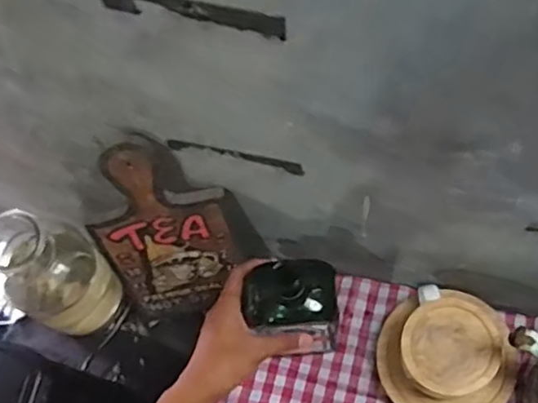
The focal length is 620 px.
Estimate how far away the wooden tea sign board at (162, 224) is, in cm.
64.3
